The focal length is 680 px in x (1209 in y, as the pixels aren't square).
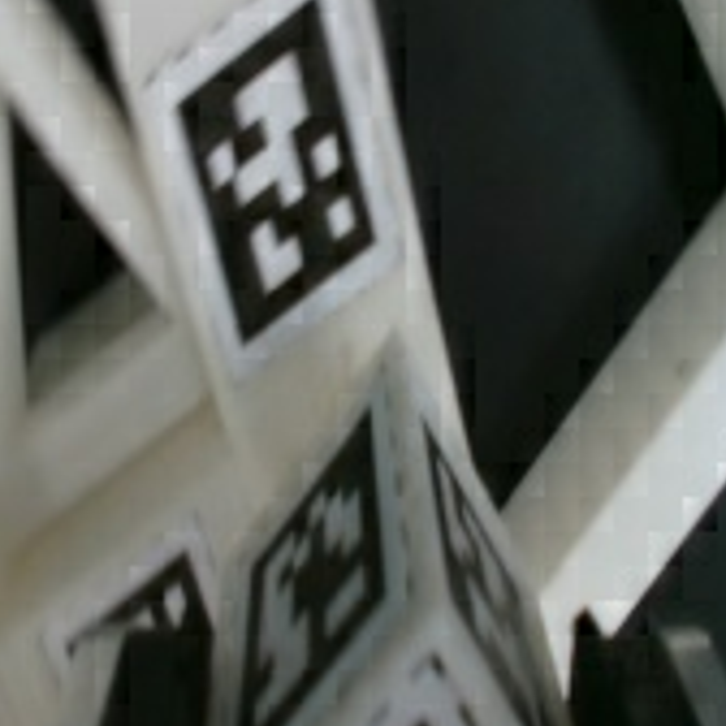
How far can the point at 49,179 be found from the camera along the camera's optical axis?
0.181 meters

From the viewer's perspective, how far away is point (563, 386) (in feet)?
0.681

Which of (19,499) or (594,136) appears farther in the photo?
(594,136)

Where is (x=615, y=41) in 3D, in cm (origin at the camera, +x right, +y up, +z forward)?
(6.9, 4.9, 18.7)

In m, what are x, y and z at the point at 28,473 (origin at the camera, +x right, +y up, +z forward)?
(-0.058, -0.011, 0.119)

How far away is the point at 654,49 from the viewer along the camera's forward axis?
0.188 m

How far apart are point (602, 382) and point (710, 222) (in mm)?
39

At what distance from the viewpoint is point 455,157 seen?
0.190m

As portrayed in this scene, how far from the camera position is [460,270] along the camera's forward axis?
0.646ft

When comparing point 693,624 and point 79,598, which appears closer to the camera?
point 79,598

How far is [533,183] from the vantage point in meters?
0.193

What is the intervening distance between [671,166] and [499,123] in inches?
1.99

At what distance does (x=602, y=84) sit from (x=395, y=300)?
10.5 cm

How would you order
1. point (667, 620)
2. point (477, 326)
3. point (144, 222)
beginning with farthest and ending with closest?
point (667, 620)
point (477, 326)
point (144, 222)

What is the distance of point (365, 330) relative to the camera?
4.45 inches

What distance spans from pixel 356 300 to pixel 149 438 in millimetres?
40

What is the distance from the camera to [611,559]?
0.610 feet

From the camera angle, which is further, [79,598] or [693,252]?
[693,252]

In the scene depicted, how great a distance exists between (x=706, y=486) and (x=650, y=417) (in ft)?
0.056

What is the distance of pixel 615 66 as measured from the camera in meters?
0.188

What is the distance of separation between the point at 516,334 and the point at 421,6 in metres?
0.061

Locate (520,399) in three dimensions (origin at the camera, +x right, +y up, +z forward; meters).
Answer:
(0.047, -0.006, 0.207)

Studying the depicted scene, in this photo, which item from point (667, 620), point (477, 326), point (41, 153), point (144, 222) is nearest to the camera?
point (144, 222)
